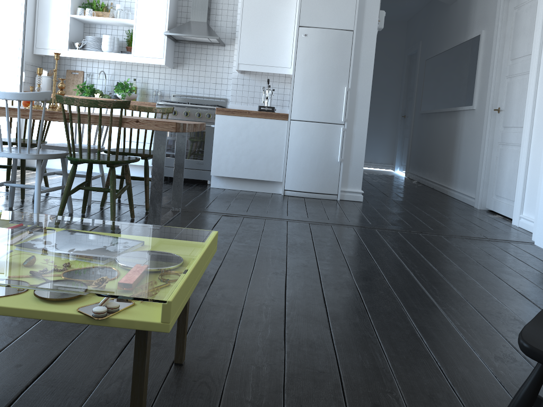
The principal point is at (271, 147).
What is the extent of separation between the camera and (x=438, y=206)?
523cm

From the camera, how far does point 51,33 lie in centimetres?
551

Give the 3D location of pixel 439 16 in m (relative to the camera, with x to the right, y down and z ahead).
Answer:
(2.70, -2.10, 7.47)

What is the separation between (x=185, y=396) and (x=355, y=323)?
32.2 inches

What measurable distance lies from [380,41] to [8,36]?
423 inches

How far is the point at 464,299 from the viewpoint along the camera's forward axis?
88.7 inches

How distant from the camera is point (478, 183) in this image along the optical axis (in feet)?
17.5

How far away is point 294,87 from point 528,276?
292 centimetres

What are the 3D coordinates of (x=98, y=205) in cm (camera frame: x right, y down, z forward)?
(-136, 45, 365)

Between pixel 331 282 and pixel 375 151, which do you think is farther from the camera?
pixel 375 151

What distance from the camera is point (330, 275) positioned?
243 cm

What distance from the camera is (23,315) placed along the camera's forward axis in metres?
0.93

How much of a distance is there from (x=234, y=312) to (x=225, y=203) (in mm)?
2425

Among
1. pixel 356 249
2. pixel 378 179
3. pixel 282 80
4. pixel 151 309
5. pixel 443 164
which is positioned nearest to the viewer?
pixel 151 309

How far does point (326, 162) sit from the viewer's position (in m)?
4.98

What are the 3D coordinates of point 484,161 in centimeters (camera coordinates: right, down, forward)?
(239, 16, 525)

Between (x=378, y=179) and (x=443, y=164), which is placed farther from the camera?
(x=378, y=179)

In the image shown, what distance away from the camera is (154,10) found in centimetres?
545

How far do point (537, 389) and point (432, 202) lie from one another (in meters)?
4.79

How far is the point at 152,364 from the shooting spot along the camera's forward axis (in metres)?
1.42

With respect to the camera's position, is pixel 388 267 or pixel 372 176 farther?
pixel 372 176

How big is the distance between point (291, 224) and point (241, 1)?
284cm

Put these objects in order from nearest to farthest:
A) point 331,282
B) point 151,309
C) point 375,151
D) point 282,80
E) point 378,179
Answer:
point 151,309 → point 331,282 → point 282,80 → point 378,179 → point 375,151
